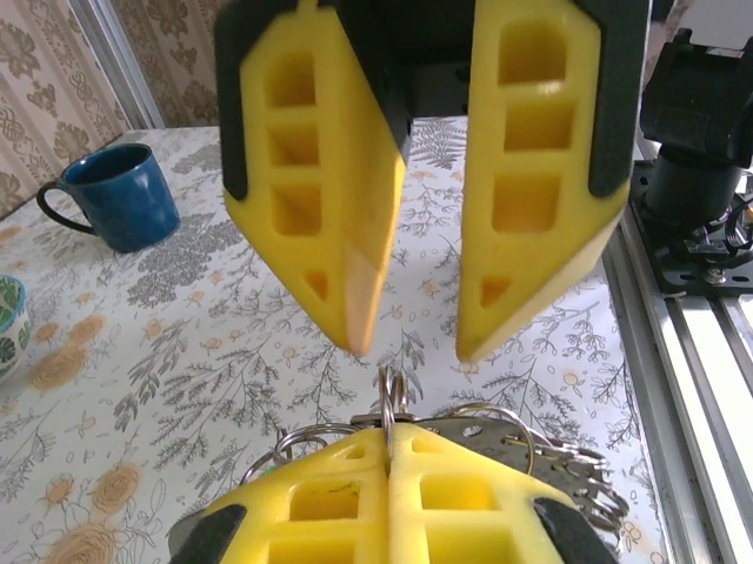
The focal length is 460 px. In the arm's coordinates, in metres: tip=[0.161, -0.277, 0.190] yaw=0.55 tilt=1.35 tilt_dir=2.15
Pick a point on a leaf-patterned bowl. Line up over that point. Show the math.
Leaf-patterned bowl: pixel (14, 317)
Spot straight below the gripper: below the image
Gap right in the image ≈ -0.297 m
Gap up in the image ≈ 0.199 m
Image right, in the arm's axes = (cos(yaw), sin(yaw)) = (cos(0.55), sin(0.55)) = (0.853, 0.523)
Image up, in the arm's axes = (-sin(yaw), cos(yaw)) = (-0.523, 0.853)
Move = gap right × image right + gap up × image up = -0.297 × (0.853, 0.523) + 0.199 × (-0.523, 0.853) = (-0.357, 0.014) m
Target = tip + move = (0.161, -0.277) + (-0.357, 0.014) = (-0.196, -0.263) m
Distance to move = √((-0.357)² + 0.014²) = 0.357 m
Already lined up (within 0.02 m)? 0.357 ≥ 0.02, so no
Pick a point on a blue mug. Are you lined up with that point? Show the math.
Blue mug: pixel (115, 182)
Spot straight below the gripper: below the image
Gap right in the image ≈ -0.266 m
Gap up in the image ≈ 0.343 m
Image right, in the arm's axes = (cos(yaw), sin(yaw)) = (cos(0.55), sin(0.55)) = (0.853, 0.523)
Image up, in the arm's axes = (-sin(yaw), cos(yaw)) = (-0.523, 0.853)
Move = gap right × image right + gap up × image up = -0.266 × (0.853, 0.523) + 0.343 × (-0.523, 0.853) = (-0.406, 0.153) m
Target = tip + move = (0.161, -0.277) + (-0.406, 0.153) = (-0.245, -0.124) m
Distance to move = √((-0.406)² + 0.153²) = 0.434 m
Lined up (within 0.02 m)? 0.434 ≥ 0.02, so no
